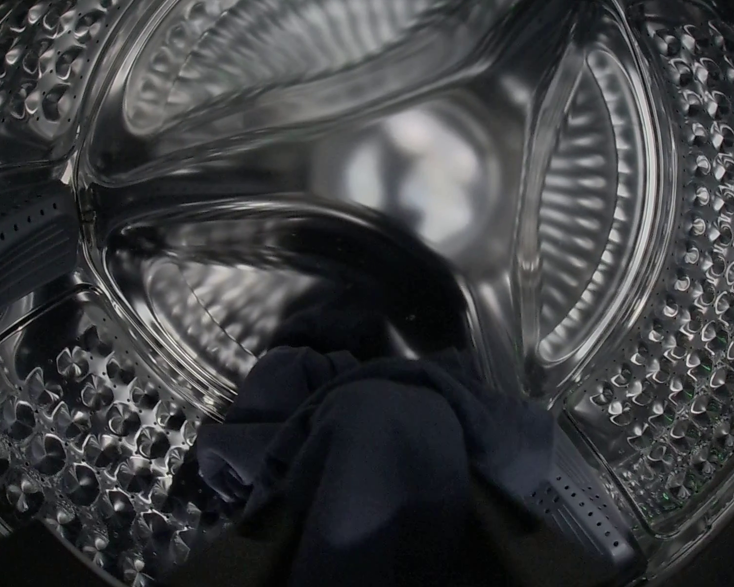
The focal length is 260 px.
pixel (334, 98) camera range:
107mm
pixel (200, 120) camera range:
117mm
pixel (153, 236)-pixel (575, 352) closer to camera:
pixel (153, 236)
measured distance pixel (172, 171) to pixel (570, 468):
355mm
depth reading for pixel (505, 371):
179mm
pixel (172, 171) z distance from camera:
128mm
